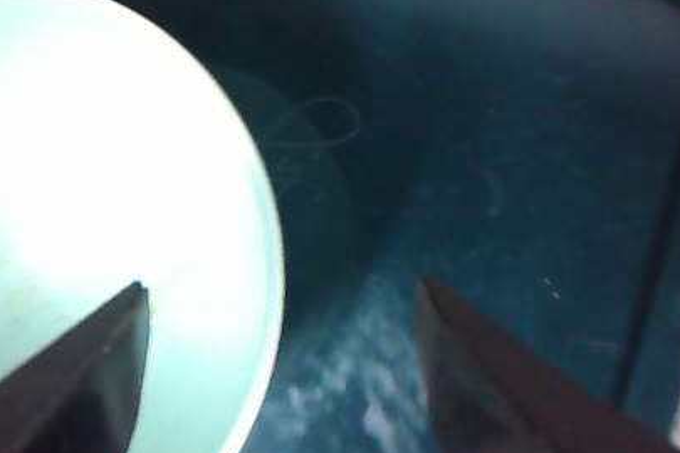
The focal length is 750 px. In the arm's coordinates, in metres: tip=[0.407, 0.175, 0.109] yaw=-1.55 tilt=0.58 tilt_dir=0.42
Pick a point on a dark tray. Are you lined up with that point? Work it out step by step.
Dark tray: pixel (502, 104)
Going straight down, the gripper lands at: (346, 284)
Offset right in the picture ≈ 0.039 m
Offset up in the picture ≈ 0.045 m
Picture right, in the arm's axes = (cos(yaw), sin(yaw)) = (cos(-1.55), sin(-1.55)) = (0.021, -1.000)
Picture up, in the arm's axes = (-sin(yaw), cos(yaw)) = (1.000, 0.021)
Move = offset right * picture right + offset up * picture up = 0.039 * (0.021, -1.000) + 0.045 * (1.000, 0.021) = (0.046, -0.038) m
New position = tip + move = (0.407, 0.175) + (0.046, -0.038) = (0.453, 0.137) m
Distance to move = sqrt(0.046^2 + (-0.038)^2) = 0.060 m
Lined up (within 0.02 m)? 0.060 >= 0.02, so no
